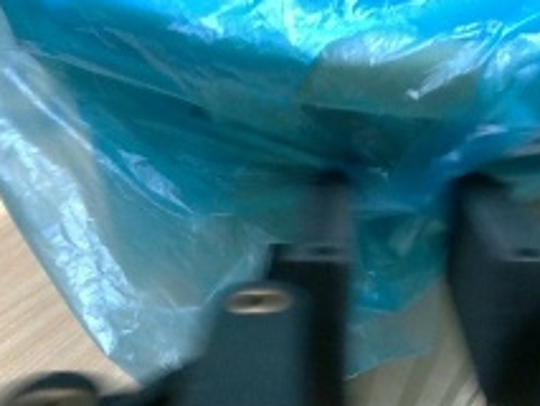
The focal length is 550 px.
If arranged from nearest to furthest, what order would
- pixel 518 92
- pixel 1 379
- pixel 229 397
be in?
pixel 229 397 < pixel 518 92 < pixel 1 379

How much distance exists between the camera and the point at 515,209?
0.279ft

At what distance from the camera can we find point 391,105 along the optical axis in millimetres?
86

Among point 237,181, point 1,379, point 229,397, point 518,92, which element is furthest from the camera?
point 1,379

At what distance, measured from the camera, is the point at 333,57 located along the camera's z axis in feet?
0.278

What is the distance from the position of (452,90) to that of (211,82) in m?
0.040

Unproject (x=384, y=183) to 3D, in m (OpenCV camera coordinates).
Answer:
(0.021, -0.003, 0.097)

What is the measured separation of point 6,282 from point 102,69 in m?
0.238

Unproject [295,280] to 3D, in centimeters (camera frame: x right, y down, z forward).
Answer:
(0.4, 1.1, 7.9)

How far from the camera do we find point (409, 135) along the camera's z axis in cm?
8.9

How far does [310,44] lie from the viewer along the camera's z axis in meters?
0.086

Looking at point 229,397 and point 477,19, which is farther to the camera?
point 477,19

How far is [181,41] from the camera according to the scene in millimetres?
93

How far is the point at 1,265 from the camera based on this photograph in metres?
0.316

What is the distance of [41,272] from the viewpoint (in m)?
0.311

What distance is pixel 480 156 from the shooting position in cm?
8.9

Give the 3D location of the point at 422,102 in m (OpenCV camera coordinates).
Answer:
(0.024, -0.016, 0.085)

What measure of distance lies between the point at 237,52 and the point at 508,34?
0.142 feet

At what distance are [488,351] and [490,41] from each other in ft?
0.158

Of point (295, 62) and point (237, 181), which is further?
point (237, 181)
